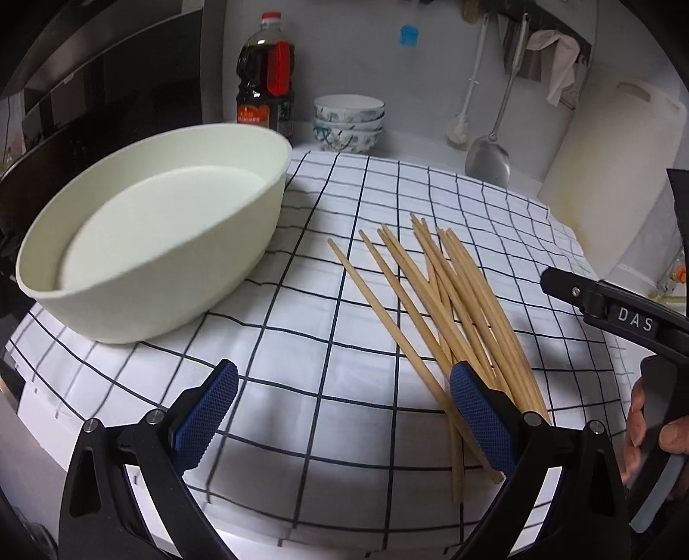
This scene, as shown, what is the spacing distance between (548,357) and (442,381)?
0.123 metres

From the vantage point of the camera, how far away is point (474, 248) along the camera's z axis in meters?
0.274

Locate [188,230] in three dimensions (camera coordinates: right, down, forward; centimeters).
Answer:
(-13.8, -5.1, 20.0)

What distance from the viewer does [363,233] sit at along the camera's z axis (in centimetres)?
25.7

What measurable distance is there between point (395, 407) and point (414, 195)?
27.9cm

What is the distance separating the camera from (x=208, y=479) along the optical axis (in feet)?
0.322

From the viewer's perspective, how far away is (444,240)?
0.270 meters

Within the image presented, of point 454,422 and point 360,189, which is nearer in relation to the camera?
point 454,422

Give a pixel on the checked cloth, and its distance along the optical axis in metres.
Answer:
(302, 302), 0.193 metres

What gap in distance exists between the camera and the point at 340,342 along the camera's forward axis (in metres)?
0.176

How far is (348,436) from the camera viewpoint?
0.133 m

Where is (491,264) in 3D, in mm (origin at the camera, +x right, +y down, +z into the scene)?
(163, -27, 260)

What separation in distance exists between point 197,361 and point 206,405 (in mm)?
83

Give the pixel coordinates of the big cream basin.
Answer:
[151, 250]

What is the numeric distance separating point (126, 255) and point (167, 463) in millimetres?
207

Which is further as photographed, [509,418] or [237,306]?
[237,306]

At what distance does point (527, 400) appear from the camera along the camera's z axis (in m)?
0.151

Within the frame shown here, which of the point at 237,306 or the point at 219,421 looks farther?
the point at 237,306

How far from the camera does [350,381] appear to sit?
0.519ft

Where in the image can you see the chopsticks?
[435, 302]
